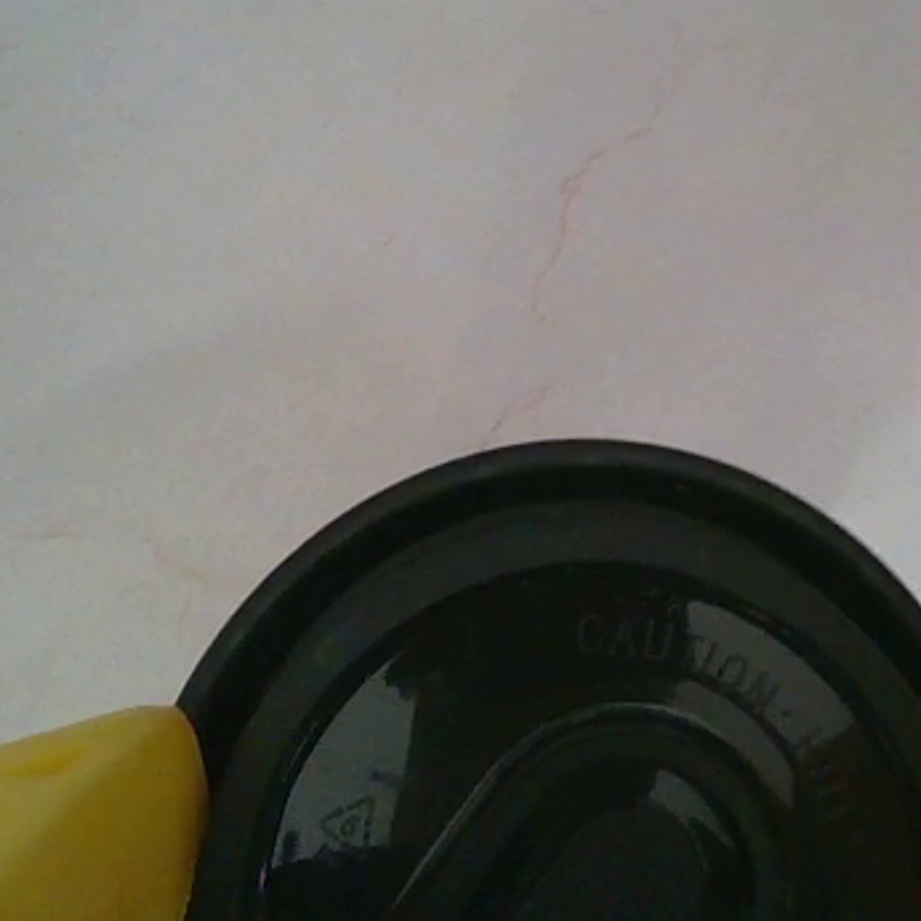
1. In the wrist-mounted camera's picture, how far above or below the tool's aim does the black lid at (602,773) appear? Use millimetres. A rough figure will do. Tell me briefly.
You need 4mm down.
